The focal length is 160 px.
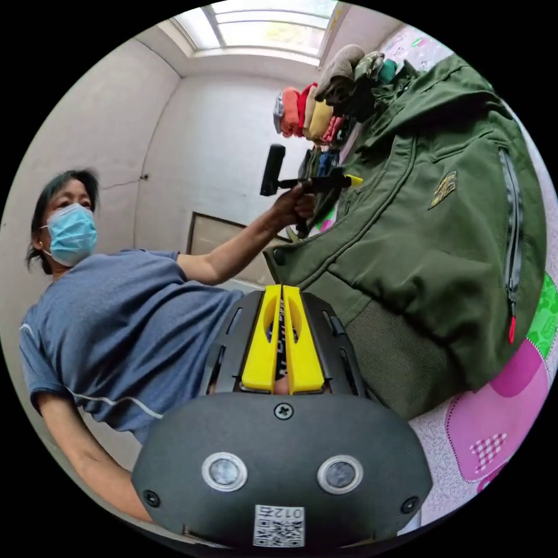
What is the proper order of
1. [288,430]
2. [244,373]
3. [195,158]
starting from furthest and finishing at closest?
[195,158] > [244,373] > [288,430]

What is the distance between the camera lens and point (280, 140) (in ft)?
6.766

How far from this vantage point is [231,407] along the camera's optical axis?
43 millimetres

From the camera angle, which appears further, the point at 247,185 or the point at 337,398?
the point at 247,185

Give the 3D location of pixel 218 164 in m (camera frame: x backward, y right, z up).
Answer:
(-2.176, -1.029, 1.992)

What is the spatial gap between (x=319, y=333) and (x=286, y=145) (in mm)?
3028

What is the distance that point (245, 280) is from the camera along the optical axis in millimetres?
3296

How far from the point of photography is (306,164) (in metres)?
0.934

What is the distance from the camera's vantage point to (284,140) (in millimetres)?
2045

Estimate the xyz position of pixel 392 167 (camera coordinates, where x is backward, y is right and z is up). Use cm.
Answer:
(-27.7, 27.1, 28.2)

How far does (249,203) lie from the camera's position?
8.369 feet

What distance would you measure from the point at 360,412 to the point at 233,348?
5.8 centimetres

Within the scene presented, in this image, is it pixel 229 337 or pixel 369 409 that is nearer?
pixel 369 409

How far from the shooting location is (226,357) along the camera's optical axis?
0.065 m

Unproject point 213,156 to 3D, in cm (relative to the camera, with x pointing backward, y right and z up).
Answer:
(-209.8, -113.0, 212.5)

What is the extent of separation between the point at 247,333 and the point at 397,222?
290 millimetres

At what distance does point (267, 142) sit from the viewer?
6.791 feet

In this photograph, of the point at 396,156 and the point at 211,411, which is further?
the point at 396,156

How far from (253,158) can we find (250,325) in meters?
2.992

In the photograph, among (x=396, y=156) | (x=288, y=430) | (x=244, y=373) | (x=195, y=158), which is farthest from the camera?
(x=195, y=158)

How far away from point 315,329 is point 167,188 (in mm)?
3402

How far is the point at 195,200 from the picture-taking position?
2410 millimetres
